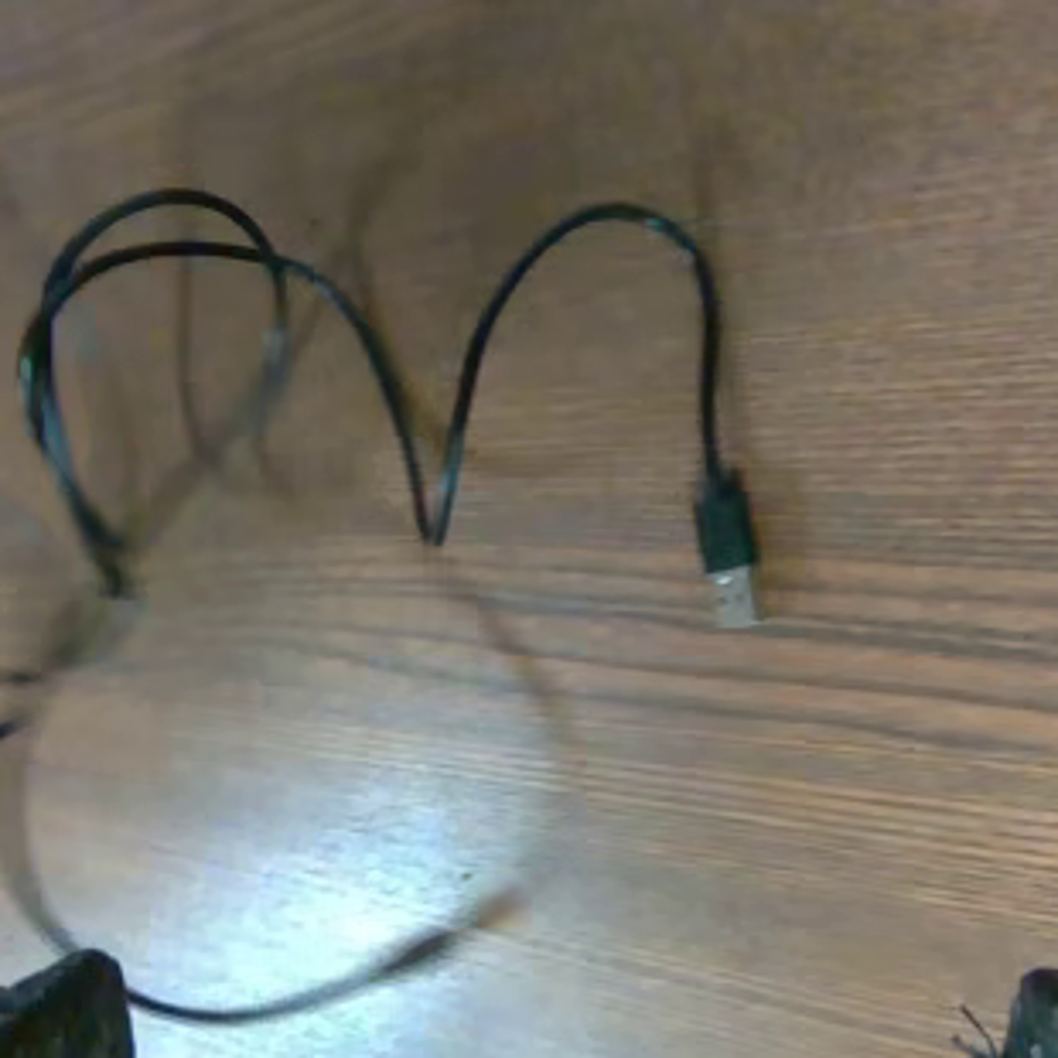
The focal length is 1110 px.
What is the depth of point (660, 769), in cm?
27.0
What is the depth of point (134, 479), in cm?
36.1
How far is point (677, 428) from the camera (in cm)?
25.4
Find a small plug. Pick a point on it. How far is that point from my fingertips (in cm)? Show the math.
Where the fingertips would meet: pixel (575, 1018), depth ≈ 9.5 cm
Small plug: pixel (718, 510), depth ≈ 24.7 cm
Forward = object depth - fingertip depth = 24.7 - 9.5 = 15.2 cm
Right of the fingertips ≈ 3.2 cm
Down from the fingertips ≈ -5.7 cm
Distance = √(forward² + right² + down²) = √(15.2² + 3.2² + (-5.7)²) = 16.5 cm
